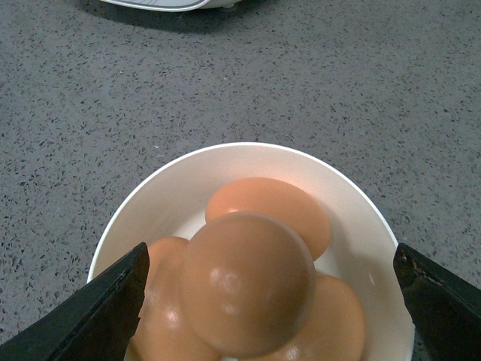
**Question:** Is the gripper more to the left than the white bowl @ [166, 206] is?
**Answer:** no

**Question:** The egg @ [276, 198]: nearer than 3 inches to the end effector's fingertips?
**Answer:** yes

